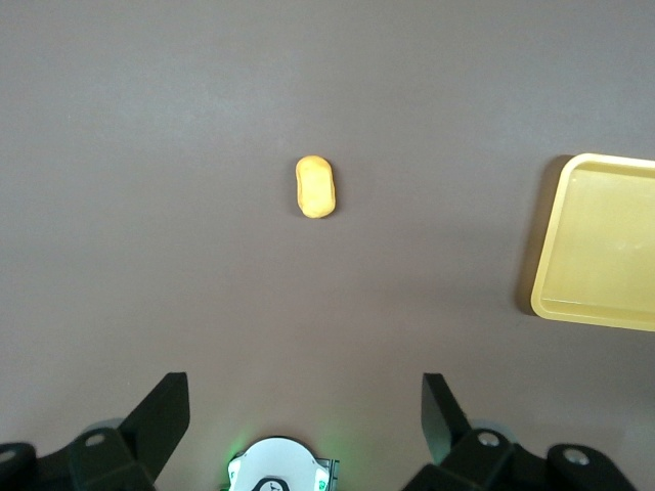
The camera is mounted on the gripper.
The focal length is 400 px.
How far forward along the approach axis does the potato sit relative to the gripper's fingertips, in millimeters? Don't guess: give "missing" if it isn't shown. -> 431
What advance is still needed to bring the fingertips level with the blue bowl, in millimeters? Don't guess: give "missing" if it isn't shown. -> missing
